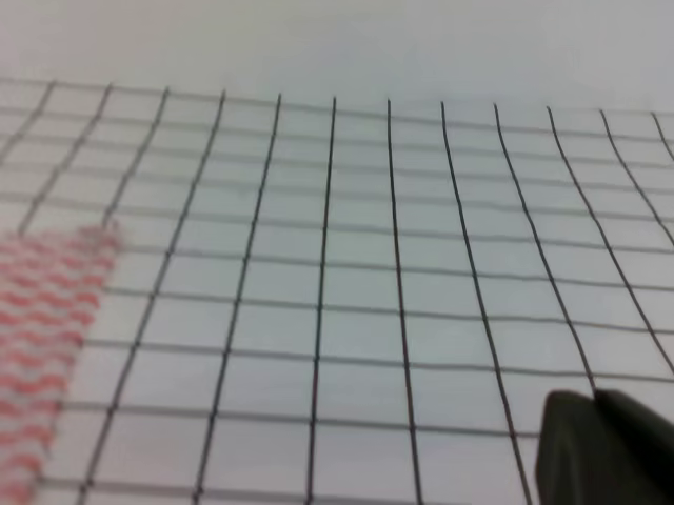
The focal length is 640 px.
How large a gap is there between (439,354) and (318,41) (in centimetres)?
29.9

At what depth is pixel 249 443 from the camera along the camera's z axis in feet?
0.970

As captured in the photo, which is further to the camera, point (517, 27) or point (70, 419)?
point (517, 27)

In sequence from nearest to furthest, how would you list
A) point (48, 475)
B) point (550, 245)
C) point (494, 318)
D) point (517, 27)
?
point (48, 475) → point (494, 318) → point (550, 245) → point (517, 27)

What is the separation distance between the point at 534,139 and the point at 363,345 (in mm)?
287

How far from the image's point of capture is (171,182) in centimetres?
45.9

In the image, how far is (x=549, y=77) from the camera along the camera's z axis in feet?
1.800

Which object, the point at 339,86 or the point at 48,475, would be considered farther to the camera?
the point at 339,86

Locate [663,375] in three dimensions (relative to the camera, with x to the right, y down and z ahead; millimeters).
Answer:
(180, 55, 345)

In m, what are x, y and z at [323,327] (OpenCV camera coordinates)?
(-0.001, 0.031, 0.357)

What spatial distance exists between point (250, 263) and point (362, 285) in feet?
0.234

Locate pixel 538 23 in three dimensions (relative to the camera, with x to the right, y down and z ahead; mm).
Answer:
(170, -199, 518)

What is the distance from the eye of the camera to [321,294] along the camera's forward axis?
37.9 centimetres

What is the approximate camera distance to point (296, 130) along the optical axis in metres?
0.527

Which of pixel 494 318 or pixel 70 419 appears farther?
pixel 494 318

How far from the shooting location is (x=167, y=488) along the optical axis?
276 millimetres

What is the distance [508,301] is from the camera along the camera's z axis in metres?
0.384

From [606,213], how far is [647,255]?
1.92 inches

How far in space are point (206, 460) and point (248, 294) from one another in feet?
0.368

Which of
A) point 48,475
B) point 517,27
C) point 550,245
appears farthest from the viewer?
point 517,27

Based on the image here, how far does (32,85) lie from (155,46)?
0.374 feet

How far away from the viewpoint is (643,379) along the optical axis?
0.342 meters

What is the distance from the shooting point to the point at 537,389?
332mm
